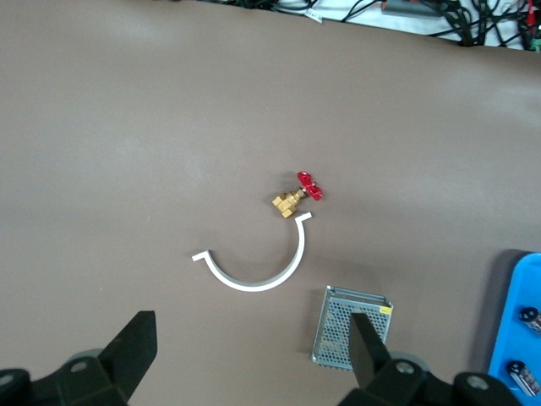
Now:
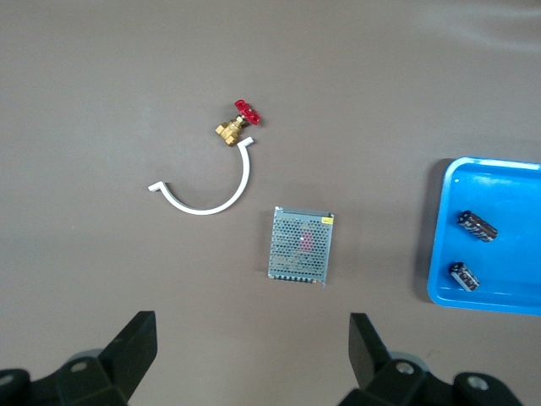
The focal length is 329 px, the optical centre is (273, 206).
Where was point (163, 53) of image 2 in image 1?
[221, 111]
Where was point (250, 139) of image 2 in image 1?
[309, 215]
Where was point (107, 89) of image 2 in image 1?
[155, 144]
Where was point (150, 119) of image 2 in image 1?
[199, 181]
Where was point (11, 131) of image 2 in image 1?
[44, 180]
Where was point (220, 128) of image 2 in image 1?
[277, 199]
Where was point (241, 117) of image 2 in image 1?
[302, 191]
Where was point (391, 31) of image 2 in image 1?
[468, 111]
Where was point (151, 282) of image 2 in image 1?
[183, 357]
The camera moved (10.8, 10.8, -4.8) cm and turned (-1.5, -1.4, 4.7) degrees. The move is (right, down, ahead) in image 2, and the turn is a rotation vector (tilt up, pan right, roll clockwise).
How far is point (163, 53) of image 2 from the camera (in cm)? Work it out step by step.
Same point in image 1: (221, 111)
Lens distortion: small
Without the rotation = (221, 111) rotated by (1.5, 1.4, -4.7) degrees = (221, 106)
Parallax in x = 221 - 163 = 58 px
Pixels from centre = 221 - 273 = -52 px
Depth = (focal length × move right - pixels from centre × move ahead) / parallax = (329 × 10.8 - (-52) × (-4.8)) / 58 = (3553.2 - 249.6) / 58 = 3303.6 / 58 = 57.0 cm
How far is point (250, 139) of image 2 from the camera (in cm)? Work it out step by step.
Same point in image 1: (309, 215)
Lens distortion: small
Without the rotation = (309, 215) rotated by (1.5, 1.4, -4.7) degrees = (317, 203)
Parallax in x = 317 - 250 = 67 px
Pixels from centre = 317 - 273 = 44 px
Depth = (focal length × move right - pixels from centre × move ahead) / parallax = (329 × 10.8 - 44 × (-4.8)) / 67 = (3553.2 - (-211.2)) / 67 = 3764.4 / 67 = 56.2 cm
